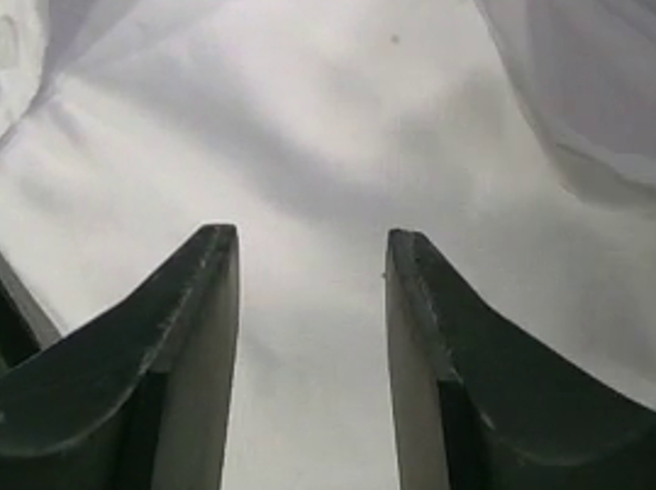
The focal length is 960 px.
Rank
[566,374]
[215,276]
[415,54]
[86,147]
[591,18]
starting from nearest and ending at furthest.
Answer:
[566,374] < [215,276] < [591,18] < [415,54] < [86,147]

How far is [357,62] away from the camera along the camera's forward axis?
17.0 cm

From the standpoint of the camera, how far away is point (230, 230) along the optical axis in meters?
0.145

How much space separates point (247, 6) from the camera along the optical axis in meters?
0.174

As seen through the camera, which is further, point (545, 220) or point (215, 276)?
point (545, 220)

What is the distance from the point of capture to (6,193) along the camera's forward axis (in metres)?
0.230

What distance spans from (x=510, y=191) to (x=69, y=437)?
0.372ft

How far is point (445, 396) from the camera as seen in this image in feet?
0.274

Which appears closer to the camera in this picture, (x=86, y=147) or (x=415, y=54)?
(x=415, y=54)

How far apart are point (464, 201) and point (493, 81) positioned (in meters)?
0.023

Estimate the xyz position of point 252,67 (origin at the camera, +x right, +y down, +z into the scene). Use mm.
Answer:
(-14, -34, 179)

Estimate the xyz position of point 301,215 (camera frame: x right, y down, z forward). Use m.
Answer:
(-0.005, -0.006, 0.186)

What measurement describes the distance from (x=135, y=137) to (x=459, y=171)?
7.1 cm

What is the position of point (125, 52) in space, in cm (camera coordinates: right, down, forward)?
(-4.1, -3.9, 19.0)

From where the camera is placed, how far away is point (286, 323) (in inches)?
7.68

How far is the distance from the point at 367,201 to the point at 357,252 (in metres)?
0.010

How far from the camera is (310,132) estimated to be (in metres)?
0.179

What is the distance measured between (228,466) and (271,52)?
98 millimetres

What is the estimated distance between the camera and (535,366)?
0.092m

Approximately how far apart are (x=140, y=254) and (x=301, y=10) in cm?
7.1

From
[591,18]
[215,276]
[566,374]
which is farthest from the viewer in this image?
[591,18]

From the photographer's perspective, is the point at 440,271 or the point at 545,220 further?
the point at 545,220

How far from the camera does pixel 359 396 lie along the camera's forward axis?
0.195 m
